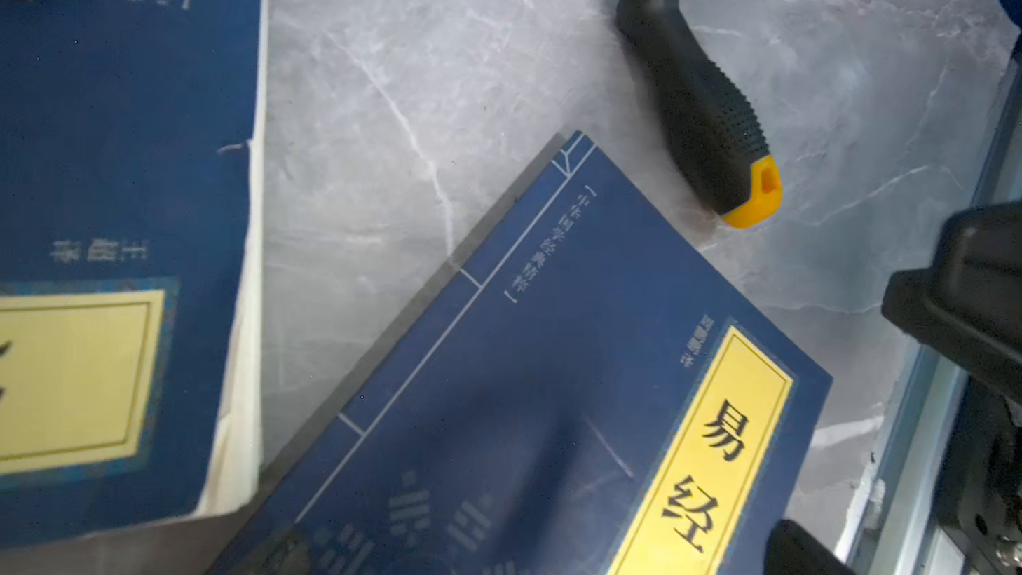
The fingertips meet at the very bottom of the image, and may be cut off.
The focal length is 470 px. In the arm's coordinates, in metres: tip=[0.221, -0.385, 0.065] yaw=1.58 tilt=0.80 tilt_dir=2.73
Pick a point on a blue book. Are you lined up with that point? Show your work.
Blue book: at (536, 497)
Going straight down, the gripper lands at: (480, 515)
Gap right in the image ≈ 0.016 m
Gap up in the image ≈ 0.004 m
Image right, in the arm's axes = (cos(yaw), sin(yaw)) = (cos(1.58), sin(1.58)) = (-0.009, 1.000)
Image up, in the arm's axes = (-sin(yaw), cos(yaw)) = (-1.000, -0.009)
Move = gap right × image right + gap up × image up = 0.016 × (-0.009, 1.000) + 0.004 × (-1.000, -0.009) = (-0.004, 0.016) m
New position = tip + move = (0.221, -0.385) + (-0.004, 0.016) = (0.217, -0.369) m
Distance to move = √((-0.004)² + 0.016²) = 0.016 m
Lined up (within 0.02 m)? 0.016 < 0.02, so yes
